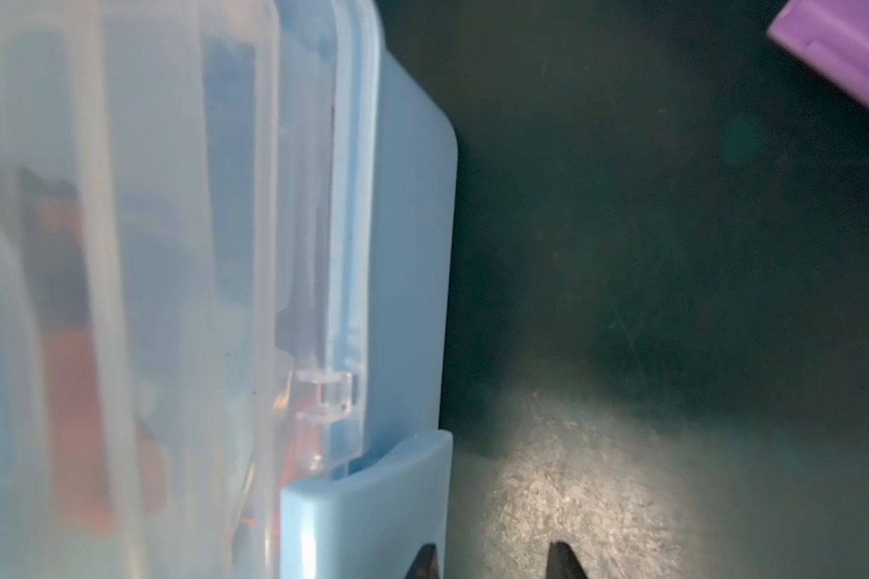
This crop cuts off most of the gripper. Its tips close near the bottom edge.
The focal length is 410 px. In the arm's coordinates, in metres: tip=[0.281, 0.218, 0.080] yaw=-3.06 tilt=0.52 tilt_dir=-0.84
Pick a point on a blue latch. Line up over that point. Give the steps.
Blue latch: at (356, 550)
Spot straight below the gripper: (537, 469)
Error right in the picture ≈ -0.021 m
Error up in the picture ≈ 0.010 m, after correcting for the viewing angle (in raw pixels, the point is below the landing spot)
Picture right, in the arm's axes = (cos(yaw), sin(yaw)) = (cos(-3.06), sin(-3.06)) = (-0.997, -0.082)
Picture up, in the arm's axes = (-sin(yaw), cos(yaw)) = (0.082, -0.997)
Move = error right × picture right + error up × picture up = -0.021 × (-0.997, -0.082) + 0.010 × (0.082, -0.997) = (0.022, -0.008) m
Goal = tip + move = (0.281, 0.218) + (0.022, -0.008) = (0.303, 0.210) m
Distance to move = √(0.022² + (-0.008)²) = 0.023 m
Lined up before moving (within 0.02 m)? 0.023 ≥ 0.02, so no
